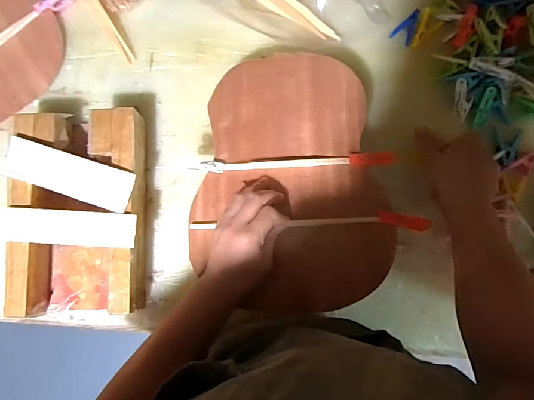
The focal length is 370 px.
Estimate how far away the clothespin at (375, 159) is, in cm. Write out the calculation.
Edges: (349, 160), (397, 158)
True span ≈ 5.9 cm
Apparent span = √((397 - 349)² + (160 - 158)²) = 48 px
Distance = focal length · true span / apparent span = 370 · 5.9 / 48 = 45.5 cm
